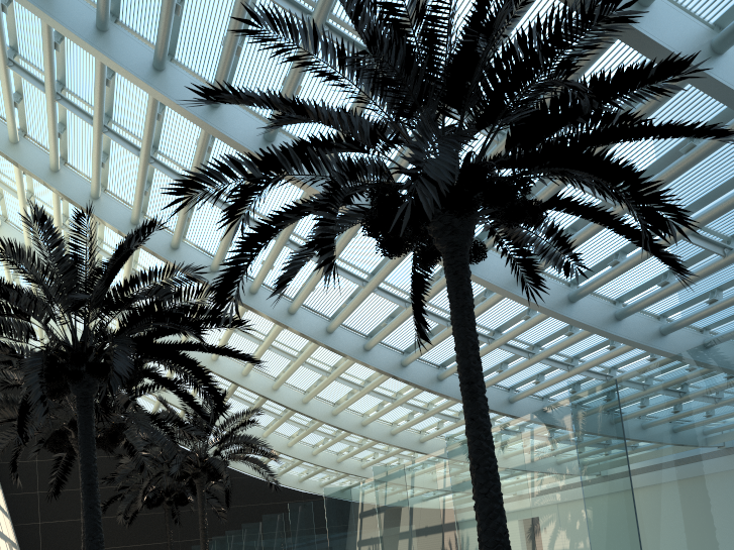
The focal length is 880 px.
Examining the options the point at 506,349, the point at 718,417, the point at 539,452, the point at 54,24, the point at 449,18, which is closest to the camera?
the point at 718,417

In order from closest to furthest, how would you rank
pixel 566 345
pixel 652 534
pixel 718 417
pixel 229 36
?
pixel 718 417, pixel 652 534, pixel 229 36, pixel 566 345

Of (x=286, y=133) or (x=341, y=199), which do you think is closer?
(x=341, y=199)

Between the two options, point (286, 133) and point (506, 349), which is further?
point (506, 349)

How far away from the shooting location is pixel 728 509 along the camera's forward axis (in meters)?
6.39

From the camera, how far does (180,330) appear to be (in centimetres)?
1284

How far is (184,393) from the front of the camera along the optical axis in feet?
45.4

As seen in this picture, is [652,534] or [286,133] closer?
[652,534]

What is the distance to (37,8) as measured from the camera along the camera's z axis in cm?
1407

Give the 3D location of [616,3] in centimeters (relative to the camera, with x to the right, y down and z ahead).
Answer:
(192, -205, 708)

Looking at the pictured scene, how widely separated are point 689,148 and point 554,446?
4.56 metres

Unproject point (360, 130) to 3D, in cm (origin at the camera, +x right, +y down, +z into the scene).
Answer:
(-5, -127, 824)

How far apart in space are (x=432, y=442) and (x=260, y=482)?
42.7 ft

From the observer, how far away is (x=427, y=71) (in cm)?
777

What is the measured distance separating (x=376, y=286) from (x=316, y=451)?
15.2 metres

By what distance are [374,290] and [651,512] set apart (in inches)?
420

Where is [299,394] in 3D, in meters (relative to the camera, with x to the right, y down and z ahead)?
(-2.00, 3.50, 25.88)

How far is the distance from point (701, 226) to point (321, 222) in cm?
725

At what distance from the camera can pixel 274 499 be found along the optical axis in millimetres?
37134

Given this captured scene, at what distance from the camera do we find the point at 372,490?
1434cm

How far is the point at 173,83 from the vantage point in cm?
1432

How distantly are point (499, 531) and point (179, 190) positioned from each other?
4029mm

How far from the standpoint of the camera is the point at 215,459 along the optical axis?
80.8ft
